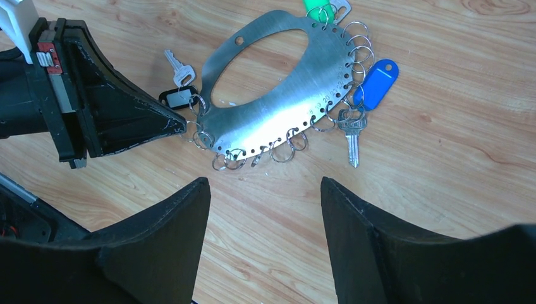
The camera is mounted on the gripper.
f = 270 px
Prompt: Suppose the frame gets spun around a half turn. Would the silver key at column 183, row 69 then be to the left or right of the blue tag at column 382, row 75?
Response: Right.

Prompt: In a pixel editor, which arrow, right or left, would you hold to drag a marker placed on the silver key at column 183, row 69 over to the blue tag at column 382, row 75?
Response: Right.

